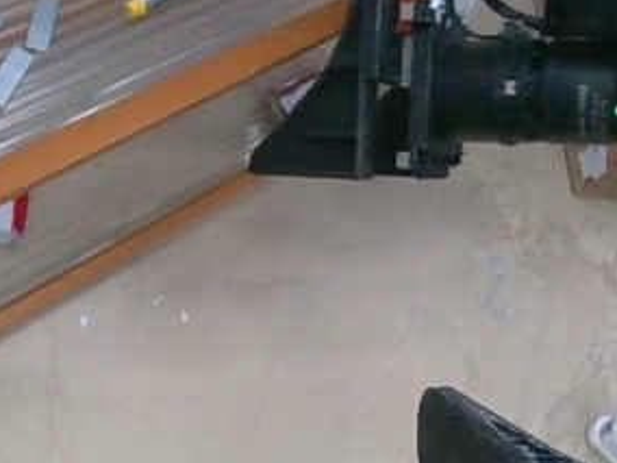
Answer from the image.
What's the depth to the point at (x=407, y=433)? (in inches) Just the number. 25.2
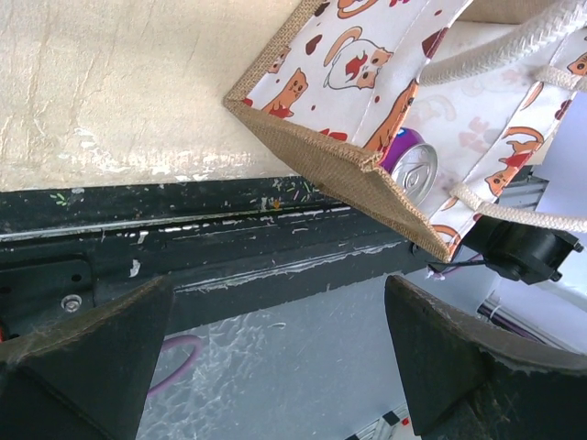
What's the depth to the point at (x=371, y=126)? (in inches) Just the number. 7.1
